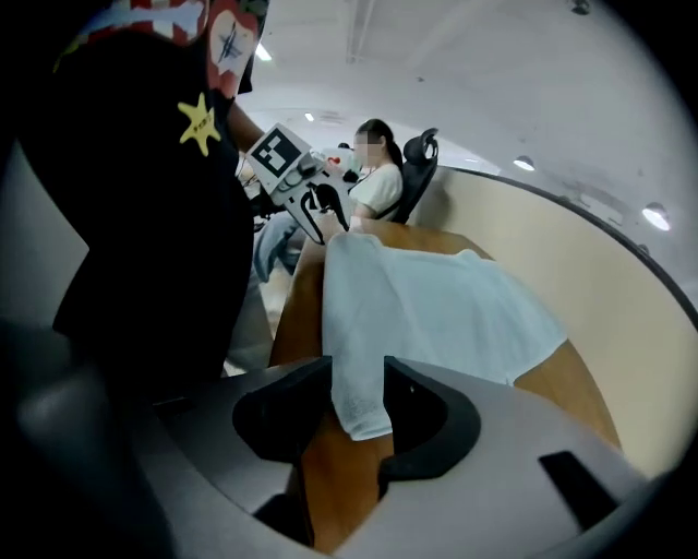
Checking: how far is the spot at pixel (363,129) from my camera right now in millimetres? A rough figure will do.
624

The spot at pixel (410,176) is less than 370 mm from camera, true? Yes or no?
no

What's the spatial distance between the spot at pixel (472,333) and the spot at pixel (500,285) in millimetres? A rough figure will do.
225

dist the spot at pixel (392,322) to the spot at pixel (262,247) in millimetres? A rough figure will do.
843

